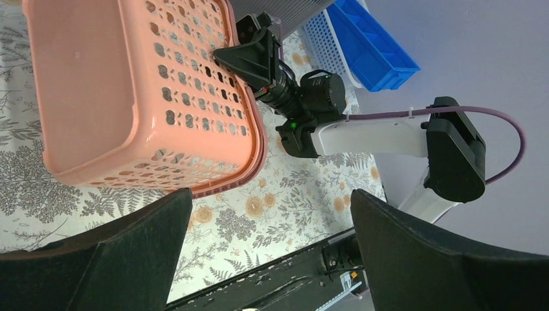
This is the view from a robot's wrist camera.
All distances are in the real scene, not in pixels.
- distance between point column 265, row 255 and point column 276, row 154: 8.4 inches.
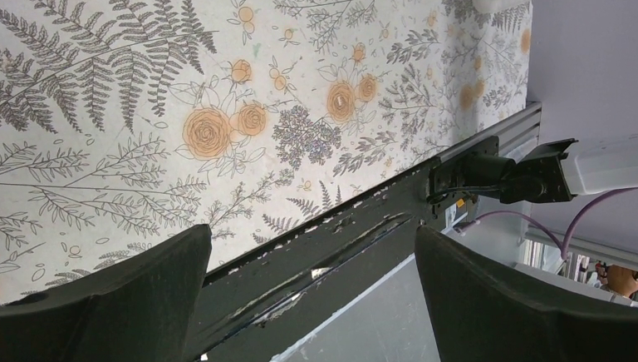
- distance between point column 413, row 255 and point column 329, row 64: 11.9 inches.
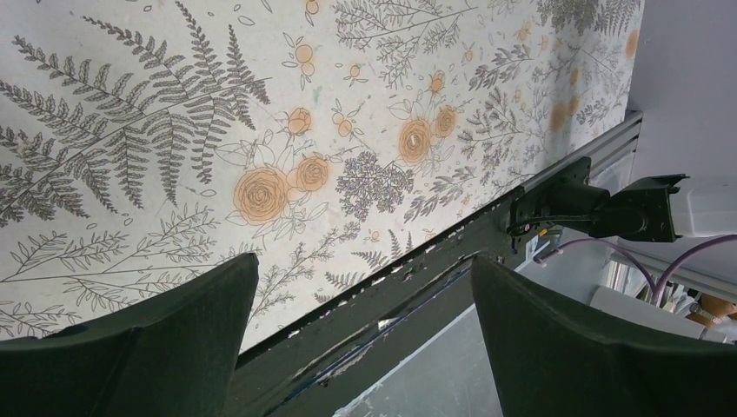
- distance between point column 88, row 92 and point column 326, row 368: 10.9 inches.
